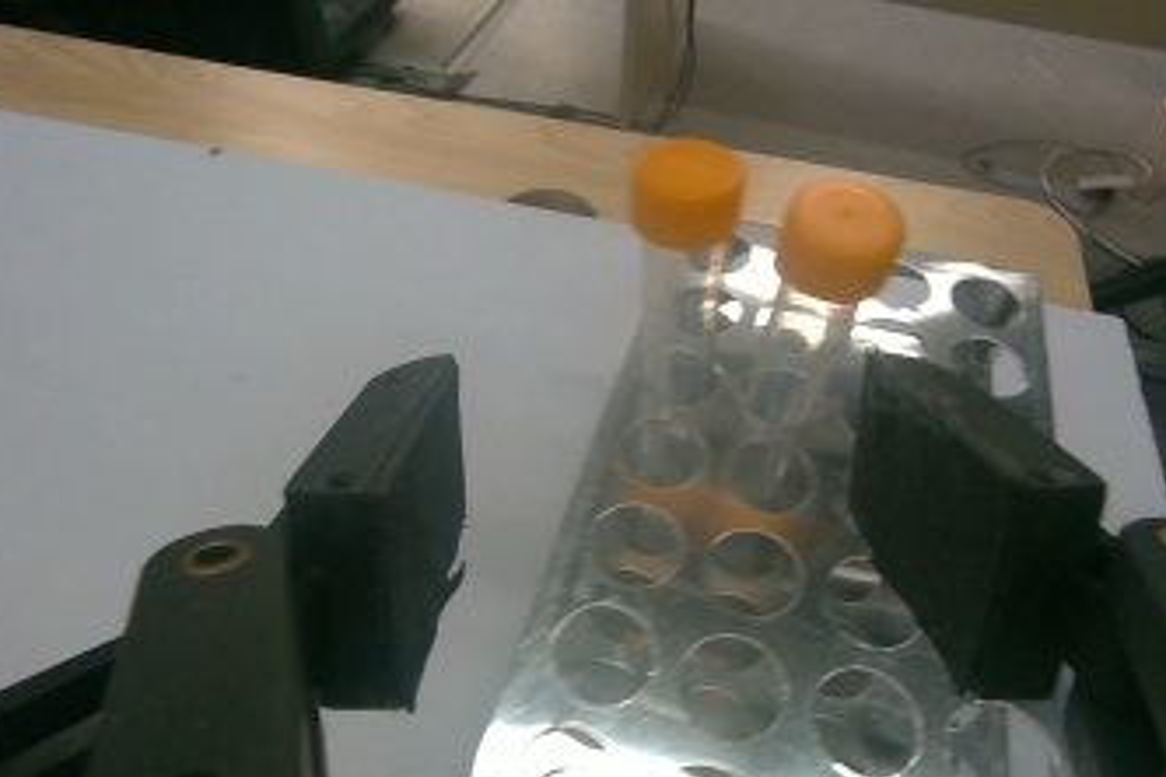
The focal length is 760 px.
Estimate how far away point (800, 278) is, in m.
0.133
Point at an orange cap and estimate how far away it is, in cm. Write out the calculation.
Location: (691, 169)
Opposite edges: (688, 141), (688, 250)
Size in the image = 250 - 141 = 109 px
Physical size ≈ 2.1 cm
Distance from the camera = focal length · physical size / size in the image = 760 · 2.1 / 109 = 14.6 cm
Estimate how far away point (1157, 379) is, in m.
1.233
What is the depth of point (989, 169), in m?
1.571
